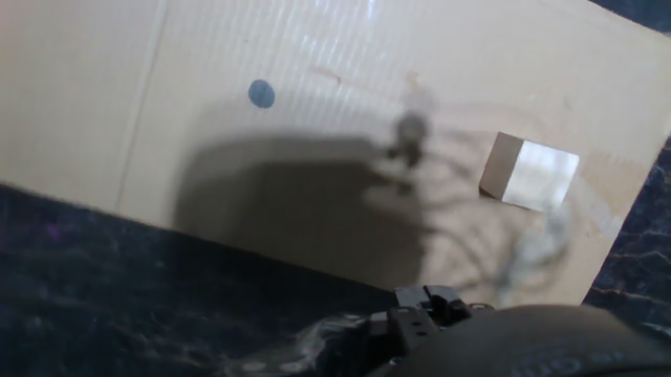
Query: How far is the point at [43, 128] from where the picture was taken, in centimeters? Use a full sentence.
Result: The distance between the lens and the point at [43, 128] is 37.5 cm.
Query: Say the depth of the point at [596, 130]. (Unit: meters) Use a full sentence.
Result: From the lens, the point at [596, 130] is about 0.417 m away.
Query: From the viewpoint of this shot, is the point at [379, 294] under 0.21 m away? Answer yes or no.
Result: No
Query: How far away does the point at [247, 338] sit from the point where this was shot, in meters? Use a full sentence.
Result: The range from the camera to the point at [247, 338] is 0.438 m.
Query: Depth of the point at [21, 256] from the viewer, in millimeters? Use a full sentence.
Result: From the lens, the point at [21, 256] is about 402 mm away.
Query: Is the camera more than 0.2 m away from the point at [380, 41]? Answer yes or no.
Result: Yes
